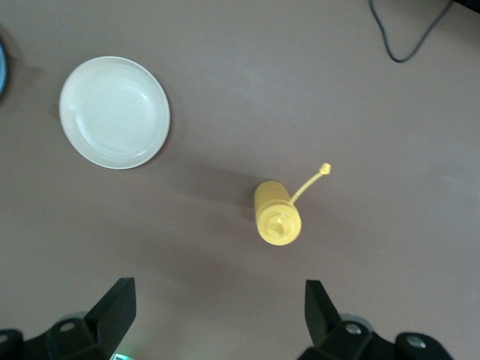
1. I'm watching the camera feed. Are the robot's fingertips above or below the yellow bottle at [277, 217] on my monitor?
Below
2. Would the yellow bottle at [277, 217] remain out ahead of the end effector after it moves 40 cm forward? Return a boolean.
False
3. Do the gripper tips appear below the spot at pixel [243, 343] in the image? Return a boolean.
False
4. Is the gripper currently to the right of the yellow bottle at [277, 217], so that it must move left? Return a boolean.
False
